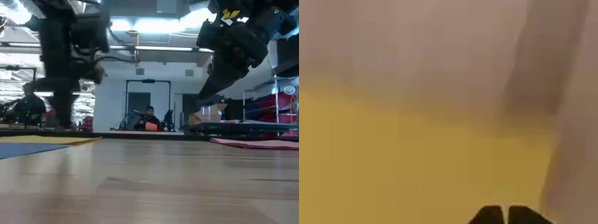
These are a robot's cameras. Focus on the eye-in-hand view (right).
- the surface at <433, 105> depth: 14.4 centimetres.
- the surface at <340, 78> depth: 14.8 centimetres.
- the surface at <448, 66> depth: 14.3 centimetres.
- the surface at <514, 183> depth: 14.1 centimetres.
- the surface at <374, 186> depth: 14.7 centimetres.
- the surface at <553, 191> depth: 13.9 centimetres.
